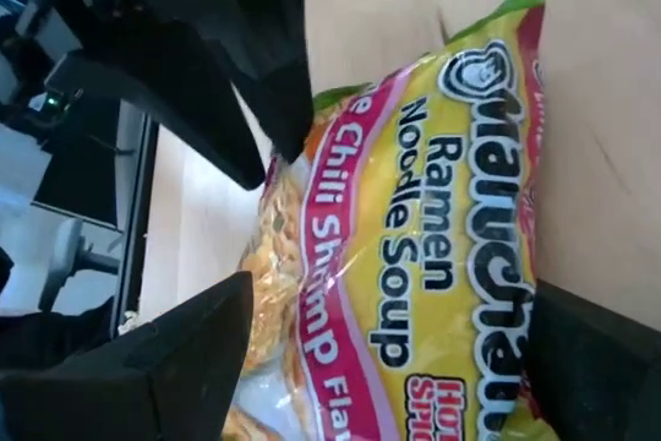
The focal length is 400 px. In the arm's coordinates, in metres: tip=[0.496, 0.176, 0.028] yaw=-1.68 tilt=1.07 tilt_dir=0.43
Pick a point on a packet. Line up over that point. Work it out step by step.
Packet: pixel (425, 245)
Going straight down, the gripper lands at: (375, 287)
Offset right in the image ~ 0.025 m
Offset up in the image ~ 0.001 m
Image right, in the arm's axes = (cos(yaw), sin(yaw)) = (cos(-1.68), sin(-1.68)) = (-0.109, -0.994)
Image up, in the arm's axes = (-sin(yaw), cos(yaw)) = (0.994, -0.109)
Move = offset right * image right + offset up * image up = 0.025 * (-0.109, -0.994) + 0.001 * (0.994, -0.109) = (-0.002, -0.025) m
Target = tip + move = (0.496, 0.176) + (-0.002, -0.025) = (0.494, 0.151) m
Length of the move = sqrt((-0.002)**2 + (-0.025)**2) = 0.025 m
Lined up before moving (within 0.02 m)? 0.025 >= 0.02, so no
